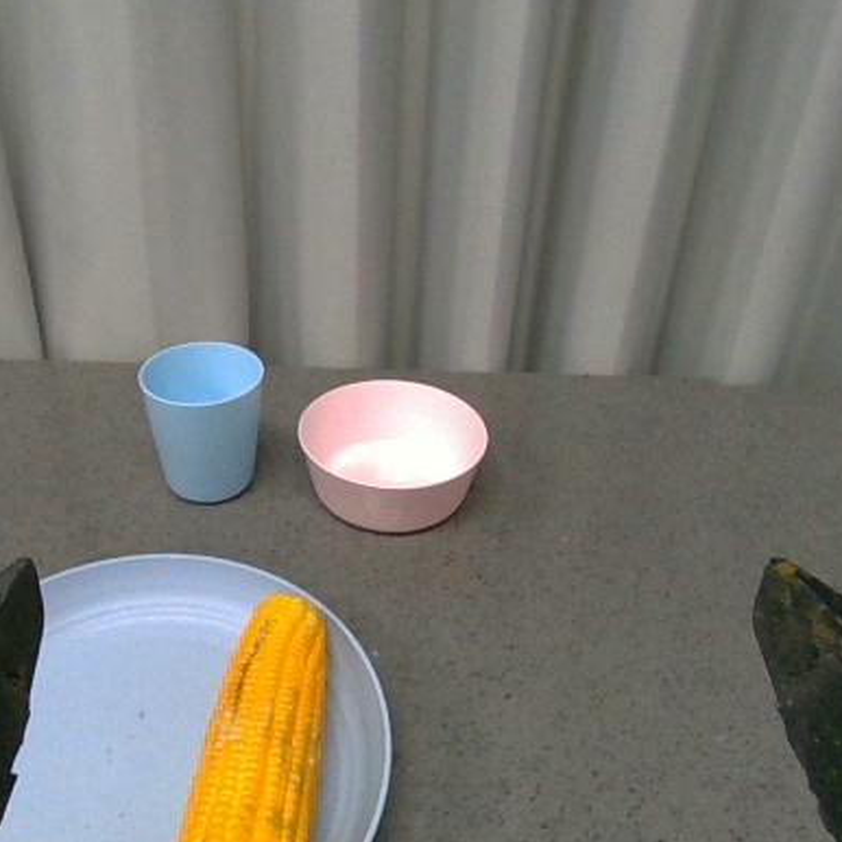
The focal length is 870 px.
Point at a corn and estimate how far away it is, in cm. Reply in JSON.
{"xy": [249, 816], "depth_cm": 31.8}
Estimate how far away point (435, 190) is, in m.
0.677
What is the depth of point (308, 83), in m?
0.610
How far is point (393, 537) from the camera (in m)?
0.530
